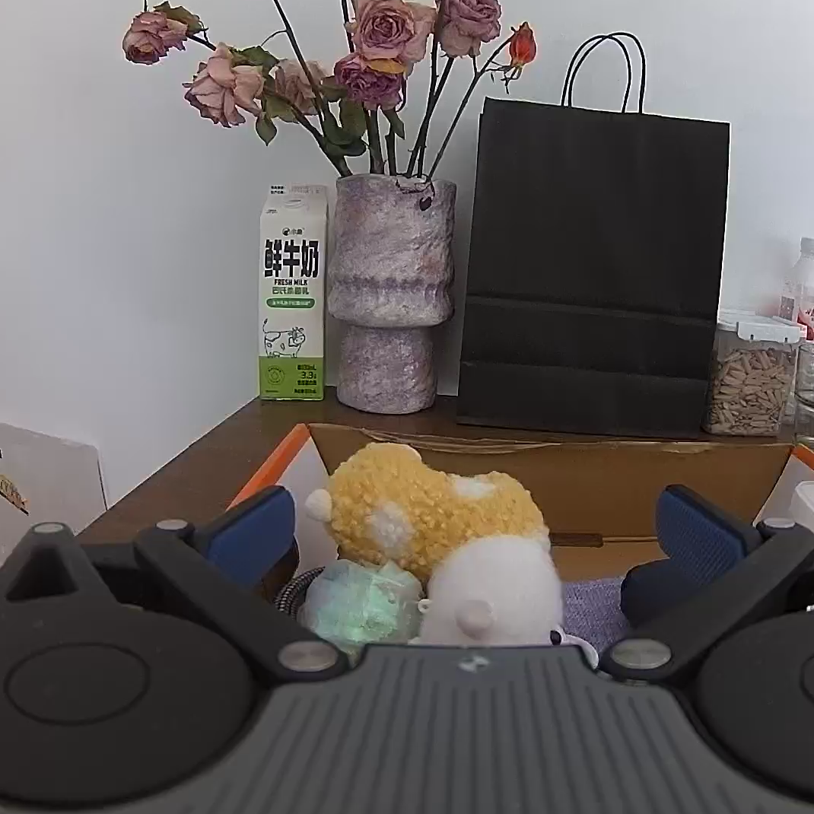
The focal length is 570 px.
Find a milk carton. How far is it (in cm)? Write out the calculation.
Location: (297, 210)
Endpoints: (289, 399), (295, 185)
Size in pixels = √((295 − 289)² + (399 − 185)²) = 214 px
Real size ≈ 23.1 cm
Distance from the camera = focal length × real size ÷ size in pixels = 570 × 23.1 ÷ 214 = 61.5 cm
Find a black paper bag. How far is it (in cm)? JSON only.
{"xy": [596, 213], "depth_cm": 52.8}
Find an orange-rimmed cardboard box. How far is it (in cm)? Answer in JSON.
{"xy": [596, 491], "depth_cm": 34.1}
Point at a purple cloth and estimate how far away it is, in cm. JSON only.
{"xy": [593, 605], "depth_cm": 26.6}
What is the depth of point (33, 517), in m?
0.772
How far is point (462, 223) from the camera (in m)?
0.613
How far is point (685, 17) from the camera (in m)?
0.570
